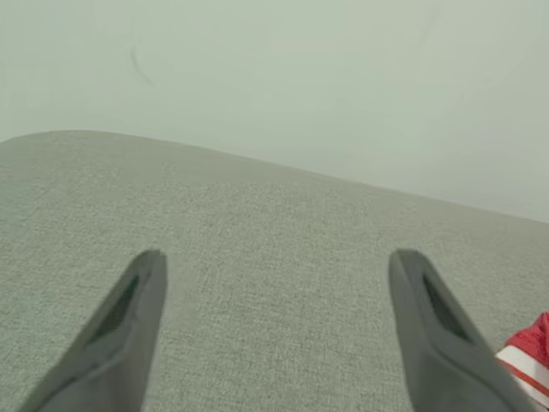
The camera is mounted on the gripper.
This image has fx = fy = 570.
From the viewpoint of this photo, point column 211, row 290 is 29.6cm away.
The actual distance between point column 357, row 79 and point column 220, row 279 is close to 36.3cm.
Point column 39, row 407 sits 7.1cm from the camera.
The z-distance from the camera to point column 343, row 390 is 24.7cm.
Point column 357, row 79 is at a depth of 60.1cm.
